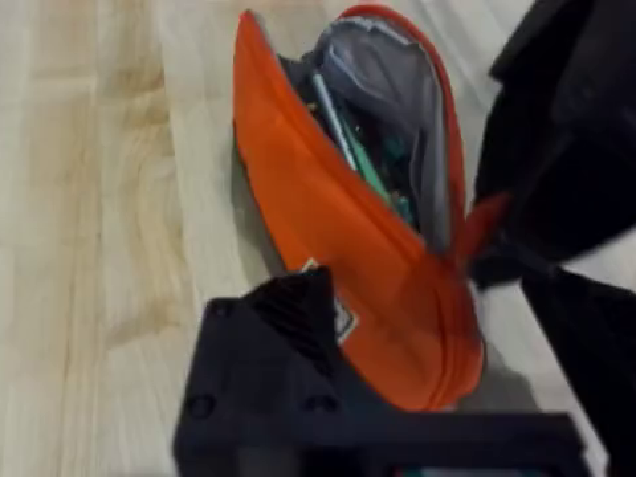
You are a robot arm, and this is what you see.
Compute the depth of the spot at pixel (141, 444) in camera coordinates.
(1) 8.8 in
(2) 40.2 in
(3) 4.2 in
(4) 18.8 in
1

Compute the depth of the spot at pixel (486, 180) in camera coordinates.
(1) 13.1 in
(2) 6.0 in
2

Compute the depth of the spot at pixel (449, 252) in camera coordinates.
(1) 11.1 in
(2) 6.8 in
2

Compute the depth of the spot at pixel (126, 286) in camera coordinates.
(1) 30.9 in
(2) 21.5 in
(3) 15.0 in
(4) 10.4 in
4

